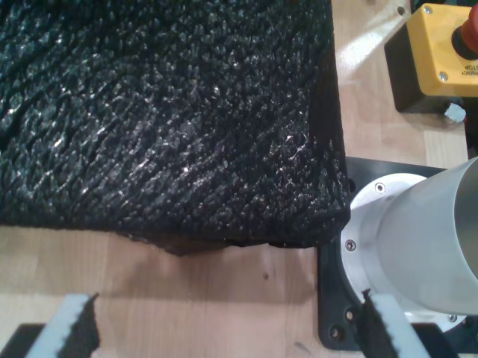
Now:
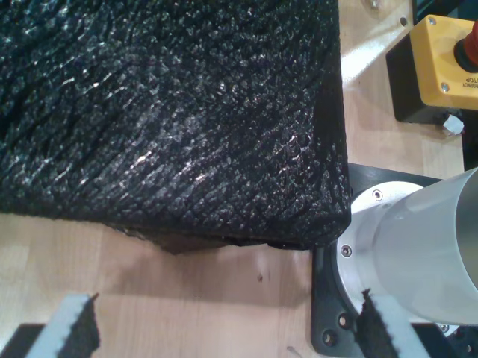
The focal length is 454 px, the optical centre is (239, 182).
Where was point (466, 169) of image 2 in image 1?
[469, 158]
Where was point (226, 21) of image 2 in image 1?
[218, 24]
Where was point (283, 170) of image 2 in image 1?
[280, 170]
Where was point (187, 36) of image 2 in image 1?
[180, 42]
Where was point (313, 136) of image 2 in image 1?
[309, 134]
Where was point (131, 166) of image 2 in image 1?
[130, 174]
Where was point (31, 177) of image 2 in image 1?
[33, 190]
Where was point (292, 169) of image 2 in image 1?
[289, 169]
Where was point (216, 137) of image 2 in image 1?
[212, 141]
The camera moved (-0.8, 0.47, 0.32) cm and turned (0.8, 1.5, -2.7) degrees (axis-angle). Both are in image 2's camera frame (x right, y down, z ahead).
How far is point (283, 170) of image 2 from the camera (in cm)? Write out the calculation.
In image 1: (280, 170)
Lens distortion: small
Without the rotation = (280, 170) rotated by (-0.8, -1.5, 2.7) degrees = (268, 178)
Disparity in x = 268 - 283 = -15 px
Pixels from centre = 268 - 239 = 29 px
Depth = (focal length * move right - pixels from centre * move ahead) / disparity = (454 * (-0.8) - 29 * 0.32) / (-15) = (-363.2 - 9.28) / (-15) = -372.48 / (-15) = 24.8 cm
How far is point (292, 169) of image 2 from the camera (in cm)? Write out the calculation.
In image 1: (289, 169)
Lens distortion: small
Without the rotation = (289, 169) rotated by (-0.8, -1.5, 2.7) degrees = (277, 177)
Disparity in x = 277 - 292 = -15 px
Pixels from centre = 277 - 239 = 38 px
Depth = (focal length * move right - pixels from centre * move ahead) / disparity = (454 * (-0.8) - 38 * 0.32) / (-15) = (-363.2 - 12.16) / (-15) = -375.36 / (-15) = 25.0 cm
